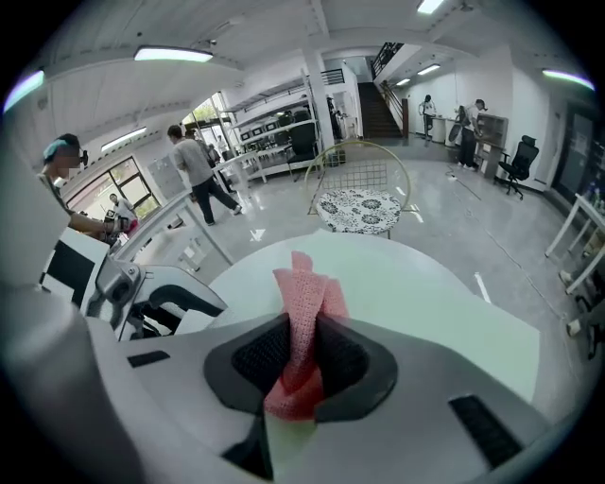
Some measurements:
Estimate how far the surface at (398,214) lies from the surface at (255,229) in the physical scene. Answer in millimeters. Answer in a sentence.
The straight-line distance between the surface at (255,229) and the surface at (398,214) is 1500 mm.
How far back from the lens is the cloth @ (305,289) (millimeters)? Answer in a sentence.
The camera sees the cloth @ (305,289) at a depth of 100 mm.
Depth to the surface at (255,229), please. Answer in millimeters. Answer in a sentence.
The surface at (255,229) is at a depth of 1673 mm.
How far does the surface at (235,117) lie from the point of view of this shot (millimeters)? Answer in a sentence.
By my estimate, the surface at (235,117) is 2513 mm from the camera.
How far would I have to move to get from the surface at (286,362) to the cloth @ (305,289) in a straight line (millimeters)? Answer in a sentence.
In the real scene, the surface at (286,362) and the cloth @ (305,289) are separated by 60 mm, point to point.
what depth is the surface at (411,157) at
Answer in millimeters. Answer in a sentence.
The camera is separated from the surface at (411,157) by 2316 mm.
From where this photo was taken, how far away is the surface at (398,214) (millimeters)? Answer in a sentence.
The camera depth at the surface at (398,214) is 540 mm.
